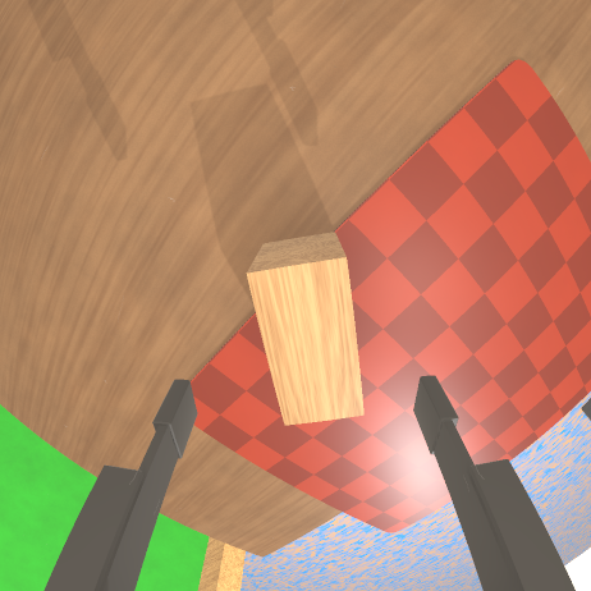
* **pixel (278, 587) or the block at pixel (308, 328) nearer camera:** the block at pixel (308, 328)
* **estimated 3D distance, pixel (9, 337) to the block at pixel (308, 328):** 0.268m
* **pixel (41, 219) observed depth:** 0.189m
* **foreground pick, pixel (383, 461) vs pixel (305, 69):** pixel (305, 69)
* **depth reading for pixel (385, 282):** 0.197m
